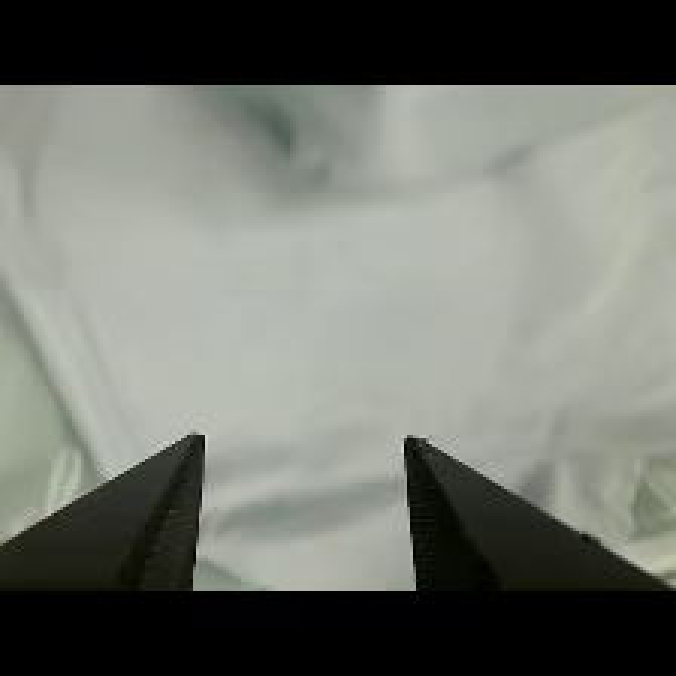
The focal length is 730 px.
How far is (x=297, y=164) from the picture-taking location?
0.20 m

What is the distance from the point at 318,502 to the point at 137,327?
115mm

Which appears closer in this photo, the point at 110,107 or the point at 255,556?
the point at 110,107

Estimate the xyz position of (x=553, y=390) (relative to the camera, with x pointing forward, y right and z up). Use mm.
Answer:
(292, 96, -17)

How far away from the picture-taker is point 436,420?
0.920 feet

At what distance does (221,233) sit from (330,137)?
0.04 meters

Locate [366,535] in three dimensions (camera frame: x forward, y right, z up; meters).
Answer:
(0.314, 0.022, -0.081)

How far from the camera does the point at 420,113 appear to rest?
7.80 inches

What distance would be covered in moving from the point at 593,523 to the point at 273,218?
259mm

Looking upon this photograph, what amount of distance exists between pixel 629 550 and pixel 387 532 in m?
0.17

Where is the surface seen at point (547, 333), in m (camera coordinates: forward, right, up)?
(0.270, 0.087, 0.006)

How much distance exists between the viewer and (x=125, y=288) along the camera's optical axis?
20.4 centimetres

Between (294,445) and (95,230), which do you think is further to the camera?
(294,445)

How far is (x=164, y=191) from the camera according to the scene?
190 mm

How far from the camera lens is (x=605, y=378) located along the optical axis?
29.8 centimetres

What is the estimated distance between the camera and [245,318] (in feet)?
0.73

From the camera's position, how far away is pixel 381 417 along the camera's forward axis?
270 millimetres

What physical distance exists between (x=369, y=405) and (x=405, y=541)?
0.307ft

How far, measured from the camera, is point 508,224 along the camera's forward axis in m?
0.23

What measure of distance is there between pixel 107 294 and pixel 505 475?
19.6cm

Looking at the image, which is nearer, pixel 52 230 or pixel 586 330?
pixel 52 230
